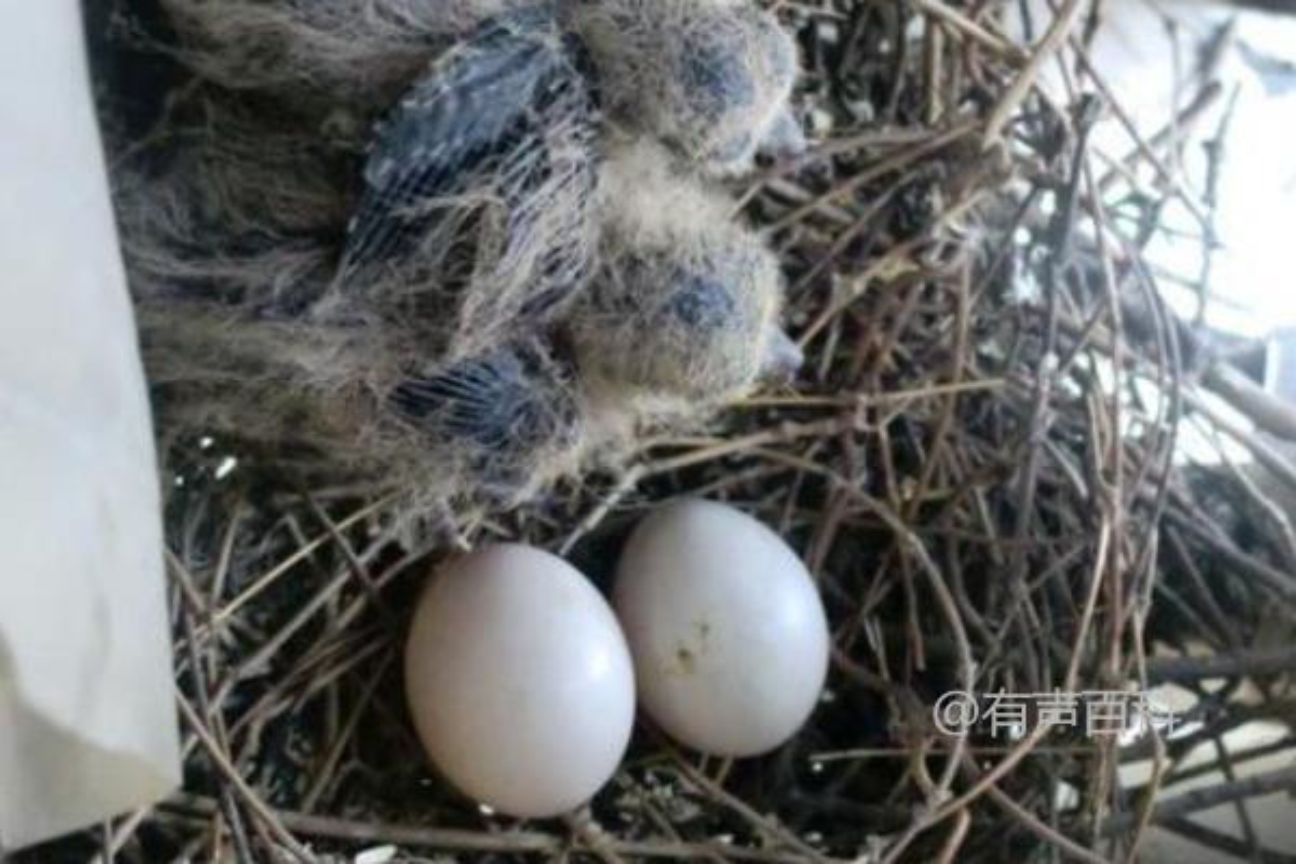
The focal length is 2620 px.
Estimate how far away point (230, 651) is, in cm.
26.9
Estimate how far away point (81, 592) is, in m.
0.21
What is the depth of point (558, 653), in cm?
26.7
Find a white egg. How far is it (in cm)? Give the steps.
Position in the image: (519, 681)
Edge pixels: (482, 549), (558, 813)
Size in pixels = √((558 − 482)² + (813 − 549)²) = 275 px
True size ≈ 2.8 cm
Depth = focal length × true size / size in pixels = 2620 × 2.8 / 275 = 26.7 cm
